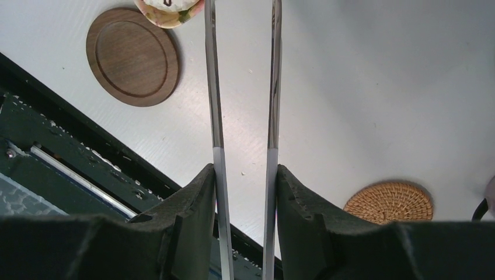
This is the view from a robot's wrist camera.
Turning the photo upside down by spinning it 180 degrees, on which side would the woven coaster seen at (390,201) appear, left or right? left
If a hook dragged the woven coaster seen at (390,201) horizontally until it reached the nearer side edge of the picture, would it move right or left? right
